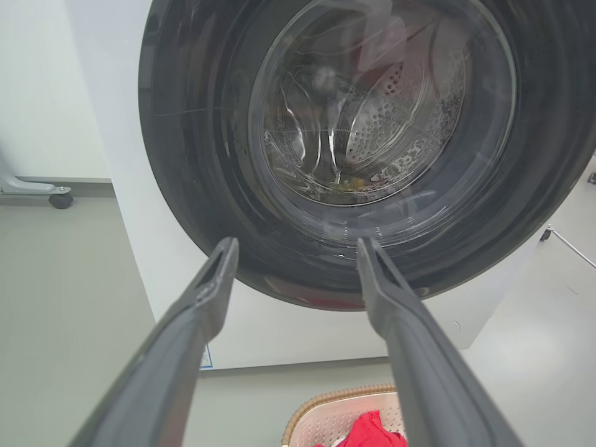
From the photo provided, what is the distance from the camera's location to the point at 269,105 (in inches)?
12.86

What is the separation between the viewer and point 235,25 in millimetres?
261

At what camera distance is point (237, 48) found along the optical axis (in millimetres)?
273

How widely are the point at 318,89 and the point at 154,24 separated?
0.17 meters

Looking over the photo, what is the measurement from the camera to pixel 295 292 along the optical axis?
416mm

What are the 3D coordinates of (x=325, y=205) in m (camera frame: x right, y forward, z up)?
(0.037, 0.418, 0.024)

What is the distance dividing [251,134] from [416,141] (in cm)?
21.8

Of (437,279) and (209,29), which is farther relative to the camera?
(437,279)

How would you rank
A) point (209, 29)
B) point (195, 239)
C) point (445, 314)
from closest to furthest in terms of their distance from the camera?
point (209, 29)
point (195, 239)
point (445, 314)

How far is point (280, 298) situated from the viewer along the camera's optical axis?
42.1 centimetres

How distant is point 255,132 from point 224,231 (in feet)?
0.38

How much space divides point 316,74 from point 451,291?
16.14 inches

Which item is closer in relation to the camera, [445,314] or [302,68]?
[302,68]

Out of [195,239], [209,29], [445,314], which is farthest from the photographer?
[445,314]

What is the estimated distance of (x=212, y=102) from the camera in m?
0.29

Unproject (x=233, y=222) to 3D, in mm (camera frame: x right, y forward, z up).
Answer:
(-75, 353, 1)

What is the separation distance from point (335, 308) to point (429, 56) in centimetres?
33.6

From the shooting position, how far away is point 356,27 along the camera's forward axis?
301 millimetres

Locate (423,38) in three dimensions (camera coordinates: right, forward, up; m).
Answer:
(0.130, 0.317, 0.192)

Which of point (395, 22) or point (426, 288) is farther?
point (426, 288)

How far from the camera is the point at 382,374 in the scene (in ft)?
2.00

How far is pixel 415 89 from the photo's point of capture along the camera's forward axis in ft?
1.18

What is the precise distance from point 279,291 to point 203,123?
23.0cm
